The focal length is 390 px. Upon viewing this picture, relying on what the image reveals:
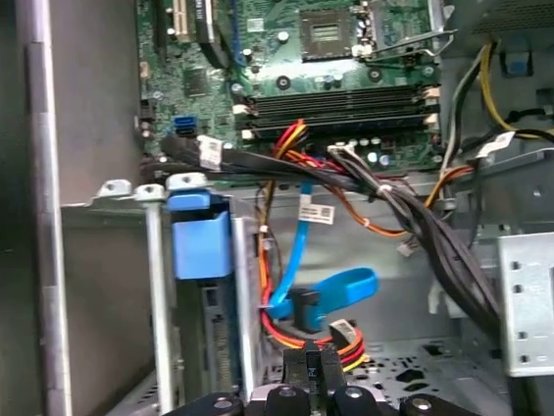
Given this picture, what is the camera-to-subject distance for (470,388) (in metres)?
0.232

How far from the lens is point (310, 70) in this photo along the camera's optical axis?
1.046ft

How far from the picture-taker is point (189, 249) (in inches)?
6.96

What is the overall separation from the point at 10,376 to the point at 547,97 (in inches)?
15.79

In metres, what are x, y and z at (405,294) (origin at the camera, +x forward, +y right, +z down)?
(0.321, 0.108, 0.073)

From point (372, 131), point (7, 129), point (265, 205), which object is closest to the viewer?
point (7, 129)

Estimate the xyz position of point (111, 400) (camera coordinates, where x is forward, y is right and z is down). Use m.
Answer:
(0.233, -0.099, 0.116)

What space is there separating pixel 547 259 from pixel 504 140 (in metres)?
0.089

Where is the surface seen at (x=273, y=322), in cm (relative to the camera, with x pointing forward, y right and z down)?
(23.8, -0.2, 7.0)

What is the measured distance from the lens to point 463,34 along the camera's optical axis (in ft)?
0.932

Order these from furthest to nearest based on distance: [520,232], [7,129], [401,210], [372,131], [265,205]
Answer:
[372,131] → [265,205] → [401,210] → [520,232] → [7,129]

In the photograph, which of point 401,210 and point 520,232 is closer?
point 520,232

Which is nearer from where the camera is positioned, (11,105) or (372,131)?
(11,105)

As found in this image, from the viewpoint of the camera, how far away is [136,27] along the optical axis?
332 mm

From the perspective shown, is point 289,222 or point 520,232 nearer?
point 520,232

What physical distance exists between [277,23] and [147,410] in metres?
0.295

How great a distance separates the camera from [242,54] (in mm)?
321

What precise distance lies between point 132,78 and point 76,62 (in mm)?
82

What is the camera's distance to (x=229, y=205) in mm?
190

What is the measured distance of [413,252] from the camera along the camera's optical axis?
1.055ft

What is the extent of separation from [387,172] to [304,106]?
85 millimetres

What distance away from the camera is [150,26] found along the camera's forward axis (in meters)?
0.329

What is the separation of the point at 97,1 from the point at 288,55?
143mm
